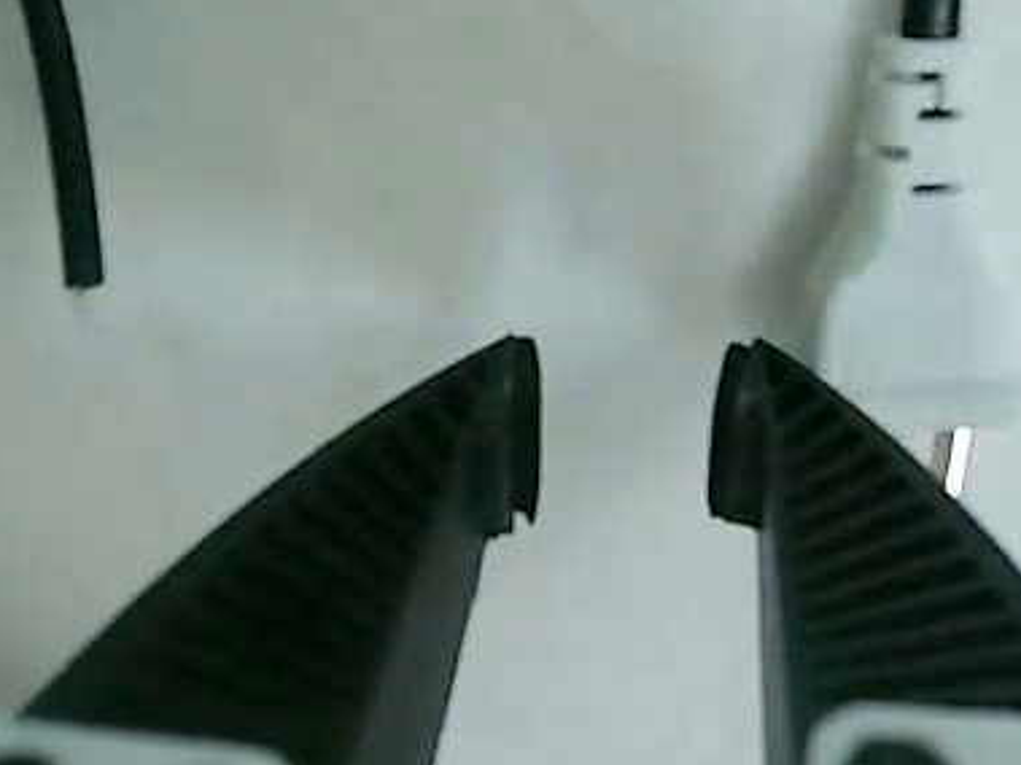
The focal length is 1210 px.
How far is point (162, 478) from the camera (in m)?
0.14
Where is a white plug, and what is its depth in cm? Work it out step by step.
Location: (909, 340)
Edge pixels: (822, 282), (982, 255)
Size in the image = sqrt((982 - 822)^2 + (282 - 255)^2) = 162 px
Physical size: about 1.6 cm
Depth = focal length * physical size / size in the image = 1210 * 1.6 / 162 = 12.0 cm
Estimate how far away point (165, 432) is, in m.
0.14
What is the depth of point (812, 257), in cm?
12.4
